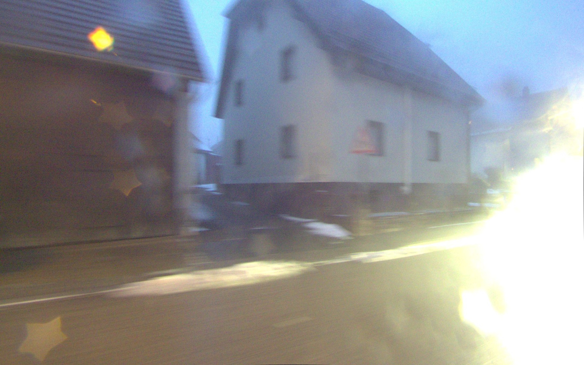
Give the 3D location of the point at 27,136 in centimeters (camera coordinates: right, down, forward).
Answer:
(-544, -94, 610)

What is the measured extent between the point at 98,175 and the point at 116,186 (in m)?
0.42

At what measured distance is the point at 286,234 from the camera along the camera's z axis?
7787mm

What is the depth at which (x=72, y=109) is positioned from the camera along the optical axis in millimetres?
6523

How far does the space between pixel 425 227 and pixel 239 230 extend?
5.91 metres

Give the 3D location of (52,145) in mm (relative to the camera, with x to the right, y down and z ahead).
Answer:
(-5110, -804, 6330)

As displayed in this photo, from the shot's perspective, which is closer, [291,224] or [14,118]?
[14,118]

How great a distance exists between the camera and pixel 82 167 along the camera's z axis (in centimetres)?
665

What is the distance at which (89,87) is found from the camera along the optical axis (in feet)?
21.9

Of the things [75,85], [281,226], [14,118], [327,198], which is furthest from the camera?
[327,198]

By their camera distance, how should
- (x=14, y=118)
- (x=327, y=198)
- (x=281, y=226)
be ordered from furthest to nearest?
(x=327, y=198)
(x=281, y=226)
(x=14, y=118)

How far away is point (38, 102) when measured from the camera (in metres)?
6.22

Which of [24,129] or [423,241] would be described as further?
[423,241]

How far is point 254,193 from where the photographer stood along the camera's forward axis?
45.3 ft

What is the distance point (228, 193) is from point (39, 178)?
916cm

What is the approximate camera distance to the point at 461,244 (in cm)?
761

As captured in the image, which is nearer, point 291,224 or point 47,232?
point 47,232

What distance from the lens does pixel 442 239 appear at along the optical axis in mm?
7794

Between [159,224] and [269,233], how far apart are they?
2.74 meters

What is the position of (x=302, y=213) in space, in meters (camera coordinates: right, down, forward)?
(0.29, 0.97, 10.67)

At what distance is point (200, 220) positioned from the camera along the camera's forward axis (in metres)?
8.68

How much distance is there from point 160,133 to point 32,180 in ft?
8.78

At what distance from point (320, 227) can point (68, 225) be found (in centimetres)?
612
